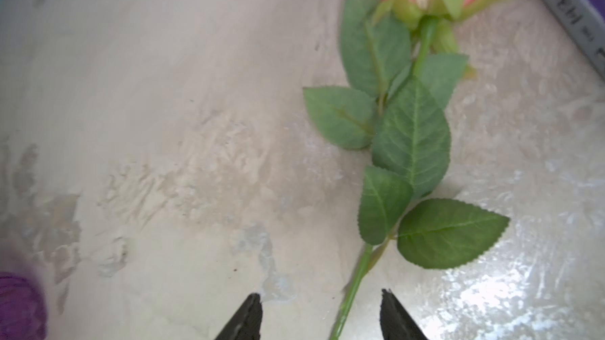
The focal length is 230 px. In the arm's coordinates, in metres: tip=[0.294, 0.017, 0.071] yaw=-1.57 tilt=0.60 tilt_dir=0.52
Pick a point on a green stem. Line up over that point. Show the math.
Green stem: at (362, 269)
Going straight down, the gripper lands at: (346, 267)
Error right in the image: about 0.011 m
Error up in the image: about 0.000 m
Image right, in the arm's axes = (cos(yaw), sin(yaw)) = (cos(-1.57), sin(-1.57)) = (0.001, -1.000)
Image up, in the arm's axes = (-sin(yaw), cos(yaw)) = (1.000, 0.001)
Move = error right * image right + error up * image up = 0.011 * (0.001, -1.000) + 0.000 * (1.000, 0.001) = (0.000, -0.011) m
Goal = tip + move = (0.294, 0.017) + (0.000, -0.011) = (0.294, 0.006) m
Length of the move = sqrt(0.000^2 + (-0.011)^2) = 0.011 m
Lined up before moving (within 0.02 m)? 0.011 < 0.02, so yes
